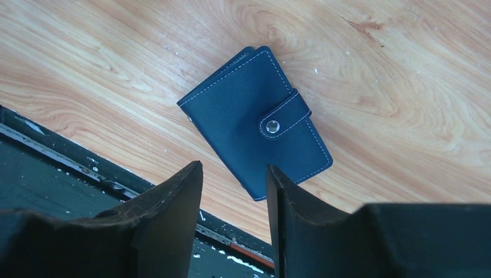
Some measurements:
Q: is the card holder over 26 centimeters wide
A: no
